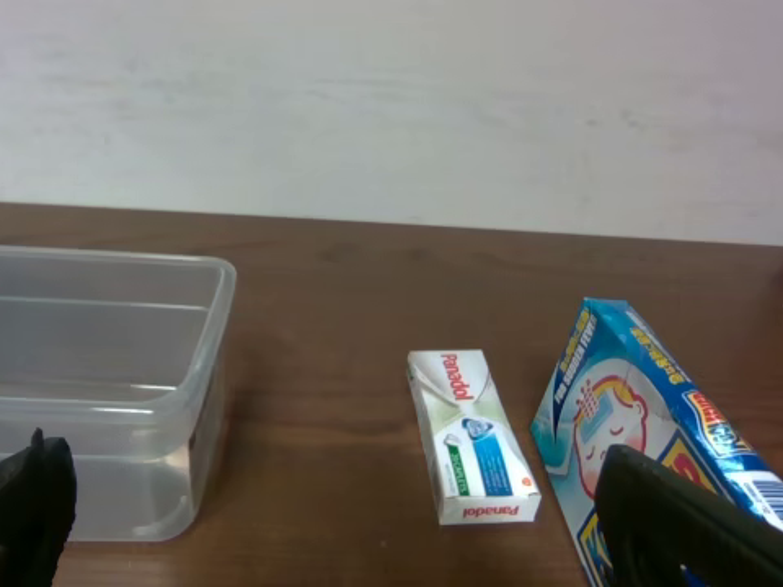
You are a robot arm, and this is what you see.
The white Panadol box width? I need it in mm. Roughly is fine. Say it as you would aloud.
Forty-nine millimetres
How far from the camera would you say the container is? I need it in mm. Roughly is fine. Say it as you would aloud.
Three hundred thirty-seven millimetres
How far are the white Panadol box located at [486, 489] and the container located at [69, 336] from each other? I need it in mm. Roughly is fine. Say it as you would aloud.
Two hundred sixty-seven millimetres
